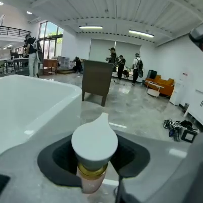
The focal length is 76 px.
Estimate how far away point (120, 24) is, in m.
2.72
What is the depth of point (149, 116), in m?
1.18
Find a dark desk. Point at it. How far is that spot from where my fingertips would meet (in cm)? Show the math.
Where the fingertips would meet: at (98, 127), depth ≈ 11.0 cm
Dark desk: at (96, 81), depth ≈ 123.8 cm
Ahead = object depth - fingertip depth = 123.8 - 11.0 = 112.8 cm
Right of the fingertips ≈ 5.2 cm
Down from the fingertips ≈ -23.6 cm
Distance = √(ahead² + right² + down²) = √(112.8² + 5.2² + (-23.6)²) = 115.4 cm
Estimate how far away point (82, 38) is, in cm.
424.1
